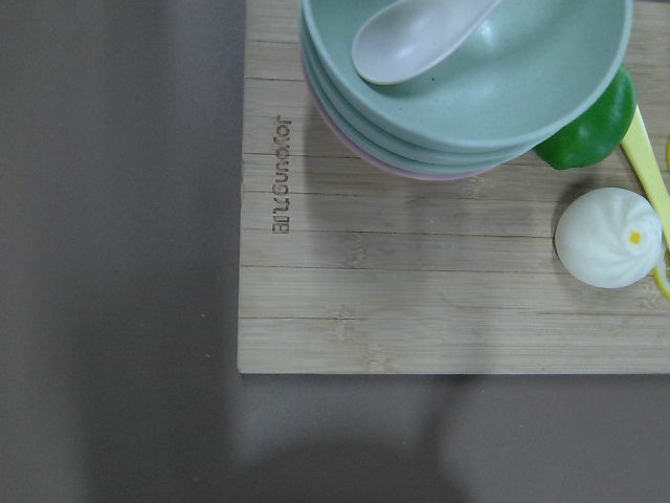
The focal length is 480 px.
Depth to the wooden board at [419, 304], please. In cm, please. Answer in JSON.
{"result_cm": 29.6}
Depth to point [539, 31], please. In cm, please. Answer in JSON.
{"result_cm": 23.2}
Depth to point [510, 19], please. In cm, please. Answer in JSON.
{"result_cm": 23.9}
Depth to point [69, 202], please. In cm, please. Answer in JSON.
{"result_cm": 29.5}
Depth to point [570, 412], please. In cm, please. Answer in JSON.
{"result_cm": 31.9}
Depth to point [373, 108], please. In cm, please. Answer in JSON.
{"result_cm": 18.1}
